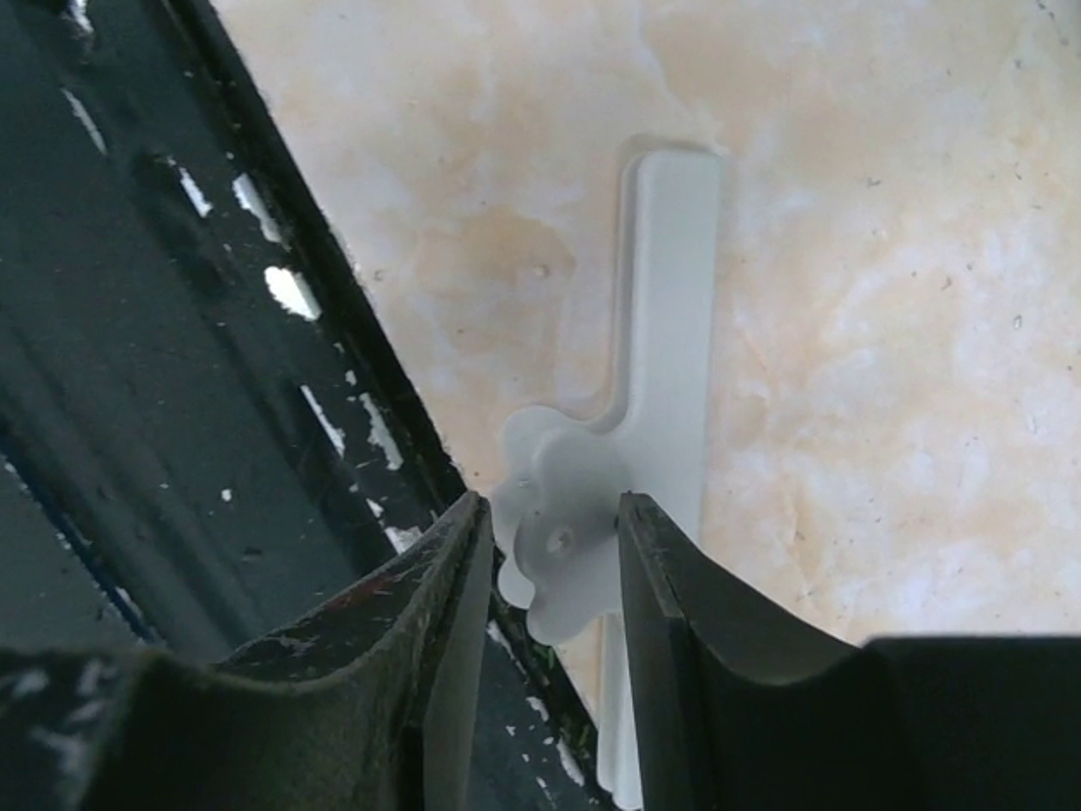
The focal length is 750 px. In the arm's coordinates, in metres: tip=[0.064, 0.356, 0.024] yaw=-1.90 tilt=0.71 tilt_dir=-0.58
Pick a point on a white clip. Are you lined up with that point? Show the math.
White clip: pixel (580, 463)
Where the gripper would land if it went straight down: (549, 492)
Error right in the picture: about 0.006 m
Error up in the picture: about 0.006 m
Picture right, in the arm's axes = (cos(yaw), sin(yaw)) = (cos(-1.90), sin(-1.90)) = (-0.323, -0.946)
Picture up, in the arm's axes = (-sin(yaw), cos(yaw)) = (0.946, -0.323)
Move = error right * picture right + error up * picture up = 0.006 * (-0.323, -0.946) + 0.006 * (0.946, -0.323) = (0.004, -0.008) m
New position = tip + move = (0.064, 0.356) + (0.004, -0.008) = (0.068, 0.348) m
Distance to move = sqrt(0.004^2 + (-0.008)^2) = 0.009 m
Lined up (within 0.02 m)? 0.009 < 0.02, so yes
